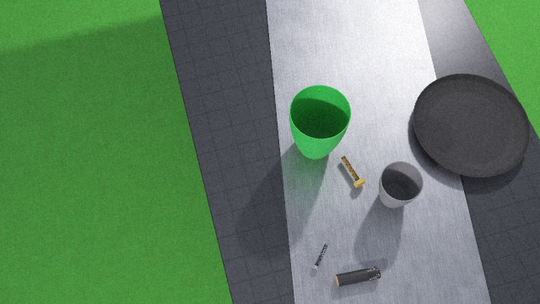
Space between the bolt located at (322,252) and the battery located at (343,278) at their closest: 0.027 m
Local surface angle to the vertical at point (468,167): 73°
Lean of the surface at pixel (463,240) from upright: 90°
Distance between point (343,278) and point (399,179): 0.184 m
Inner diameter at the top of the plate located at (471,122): 0.192 m
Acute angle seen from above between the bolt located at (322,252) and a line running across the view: 63°
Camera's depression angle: 66°
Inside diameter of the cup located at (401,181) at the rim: 0.061 m
